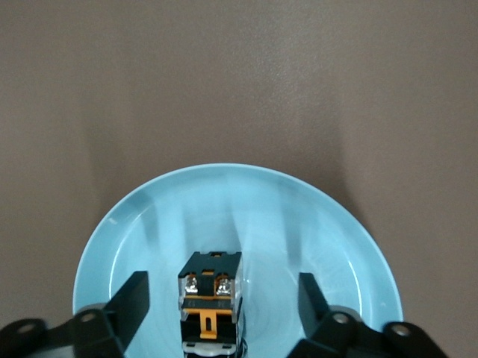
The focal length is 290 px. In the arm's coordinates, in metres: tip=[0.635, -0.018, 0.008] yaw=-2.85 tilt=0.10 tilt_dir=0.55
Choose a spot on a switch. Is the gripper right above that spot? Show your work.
Switch: at (212, 300)
Spot straight below the gripper: (223, 291)
Error right in the picture: about -0.002 m
Error up in the picture: about 0.005 m, after correcting for the viewing angle (in raw pixels, the point is below the landing spot)
Picture right, in the arm's axes = (cos(yaw), sin(yaw)) = (cos(-2.85), sin(-2.85)) = (-0.958, -0.287)
Picture up, in the arm's axes = (-sin(yaw), cos(yaw)) = (0.287, -0.958)
Move = error right * picture right + error up * picture up = -0.002 * (-0.958, -0.287) + 0.005 * (0.287, -0.958) = (0.003, -0.004) m
Goal = tip + move = (0.635, -0.018) + (0.003, -0.004) = (0.638, -0.022) m
Length of the move = sqrt(0.003^2 + (-0.004)^2) = 0.005 m
Lined up (within 0.02 m)? 0.005 < 0.02, so yes
